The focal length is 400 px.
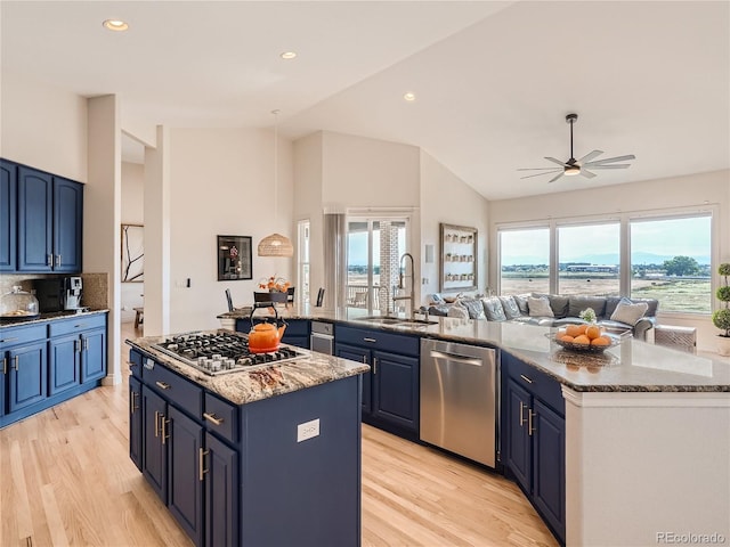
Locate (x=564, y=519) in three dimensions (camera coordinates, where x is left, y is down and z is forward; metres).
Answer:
(-0.91, 1.13, 1.83)

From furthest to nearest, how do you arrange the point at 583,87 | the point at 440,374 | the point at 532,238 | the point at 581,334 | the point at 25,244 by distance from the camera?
the point at 532,238, the point at 583,87, the point at 25,244, the point at 440,374, the point at 581,334

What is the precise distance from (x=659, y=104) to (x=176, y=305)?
709 centimetres

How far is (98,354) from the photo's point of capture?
439 cm

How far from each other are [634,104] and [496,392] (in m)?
4.27

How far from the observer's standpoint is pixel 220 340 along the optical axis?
2.38 m

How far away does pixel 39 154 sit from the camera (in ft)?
12.9

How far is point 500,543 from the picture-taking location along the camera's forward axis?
1.97 metres

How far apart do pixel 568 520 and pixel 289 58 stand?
14.1ft

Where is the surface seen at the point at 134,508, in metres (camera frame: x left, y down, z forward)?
(1.29, 1.32, 2.23)

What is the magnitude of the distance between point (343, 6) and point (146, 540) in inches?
149

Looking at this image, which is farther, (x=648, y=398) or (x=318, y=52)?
(x=318, y=52)

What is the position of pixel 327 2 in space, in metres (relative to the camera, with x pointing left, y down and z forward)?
(0.29, -2.11, 3.12)

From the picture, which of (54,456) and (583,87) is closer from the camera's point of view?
(54,456)

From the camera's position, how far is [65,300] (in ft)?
13.7

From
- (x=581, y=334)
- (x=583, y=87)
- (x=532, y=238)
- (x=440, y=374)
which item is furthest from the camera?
(x=532, y=238)

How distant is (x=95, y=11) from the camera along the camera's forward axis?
116 inches

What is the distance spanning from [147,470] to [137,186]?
311 inches

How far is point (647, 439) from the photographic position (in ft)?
5.48

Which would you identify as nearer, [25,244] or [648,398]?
[648,398]

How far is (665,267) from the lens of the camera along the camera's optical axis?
6855 mm

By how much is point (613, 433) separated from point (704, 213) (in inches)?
267

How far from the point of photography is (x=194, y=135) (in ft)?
21.2
